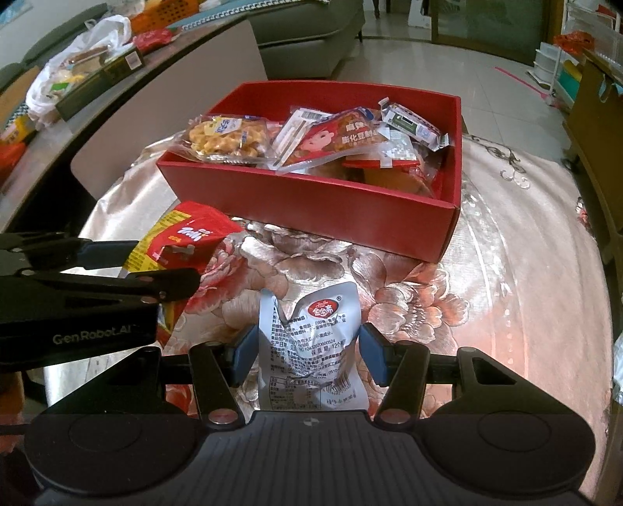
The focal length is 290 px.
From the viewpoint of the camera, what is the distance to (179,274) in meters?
0.146

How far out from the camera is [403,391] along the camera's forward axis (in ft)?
0.216

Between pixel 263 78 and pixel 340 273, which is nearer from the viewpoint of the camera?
pixel 340 273

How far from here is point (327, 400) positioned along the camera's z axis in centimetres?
12.7

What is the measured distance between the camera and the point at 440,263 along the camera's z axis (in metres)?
0.229

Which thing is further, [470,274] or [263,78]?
[263,78]

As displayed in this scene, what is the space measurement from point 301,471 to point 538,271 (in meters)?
0.270

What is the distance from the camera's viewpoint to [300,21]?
603mm

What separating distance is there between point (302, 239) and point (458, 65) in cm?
140.3

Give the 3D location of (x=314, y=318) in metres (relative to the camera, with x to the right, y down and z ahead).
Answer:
(0.002, 0.026, 0.138)

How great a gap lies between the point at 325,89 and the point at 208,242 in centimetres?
26.0

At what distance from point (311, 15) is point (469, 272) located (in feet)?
2.602

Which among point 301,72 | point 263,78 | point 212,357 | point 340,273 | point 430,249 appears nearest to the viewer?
point 212,357

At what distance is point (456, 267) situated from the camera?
0.225 metres

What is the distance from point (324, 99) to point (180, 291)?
29.6 cm

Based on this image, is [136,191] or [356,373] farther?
[136,191]

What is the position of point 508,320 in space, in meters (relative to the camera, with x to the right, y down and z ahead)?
(0.160, 0.046, 0.192)

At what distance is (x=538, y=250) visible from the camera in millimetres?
216

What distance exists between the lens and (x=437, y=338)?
0.199 metres

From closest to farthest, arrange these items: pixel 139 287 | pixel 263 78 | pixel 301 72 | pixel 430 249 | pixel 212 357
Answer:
pixel 212 357 → pixel 139 287 → pixel 430 249 → pixel 263 78 → pixel 301 72

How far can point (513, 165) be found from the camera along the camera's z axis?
279 millimetres

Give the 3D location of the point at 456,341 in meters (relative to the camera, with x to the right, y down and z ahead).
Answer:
(0.110, 0.059, 0.194)

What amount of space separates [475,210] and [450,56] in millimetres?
1432
